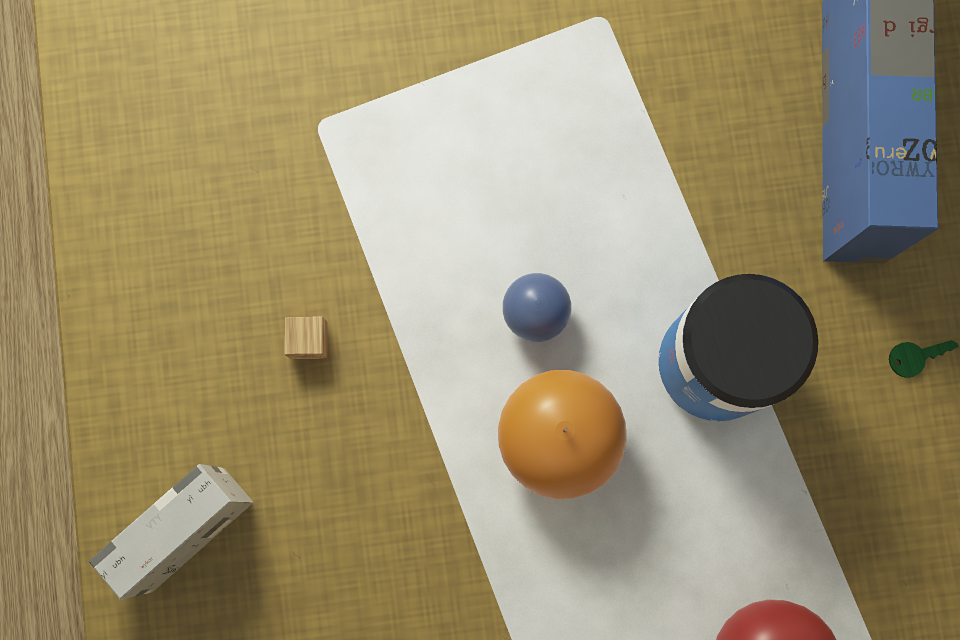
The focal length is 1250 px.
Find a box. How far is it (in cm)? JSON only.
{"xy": [171, 531], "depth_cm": 70.6}
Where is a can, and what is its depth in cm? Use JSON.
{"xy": [738, 348], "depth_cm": 67.6}
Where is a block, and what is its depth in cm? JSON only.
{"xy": [305, 337], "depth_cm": 76.8}
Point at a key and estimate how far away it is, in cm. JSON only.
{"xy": [915, 356], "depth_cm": 78.3}
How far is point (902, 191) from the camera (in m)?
0.701
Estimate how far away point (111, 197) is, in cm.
80.7
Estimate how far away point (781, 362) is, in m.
0.675
